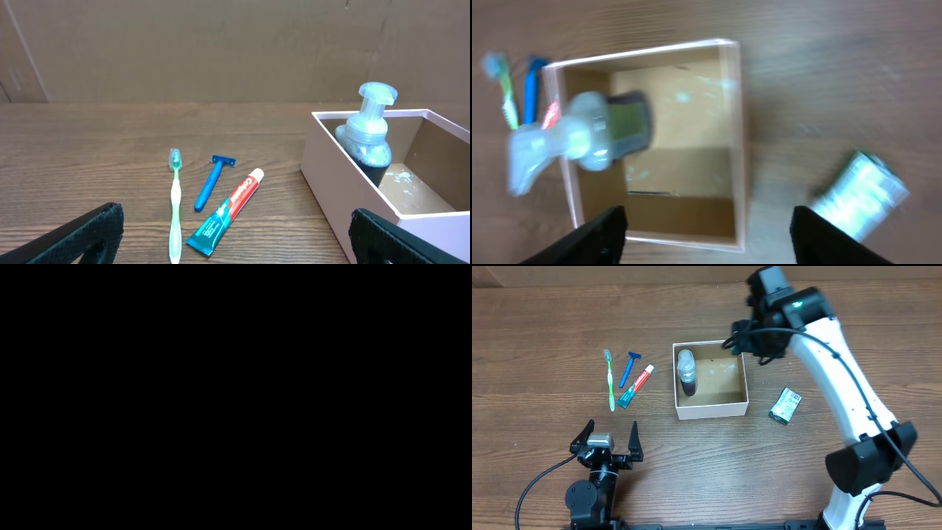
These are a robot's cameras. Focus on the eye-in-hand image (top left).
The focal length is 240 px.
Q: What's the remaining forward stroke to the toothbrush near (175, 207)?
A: Looks like 0.160 m.
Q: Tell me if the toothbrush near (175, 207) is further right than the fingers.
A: No
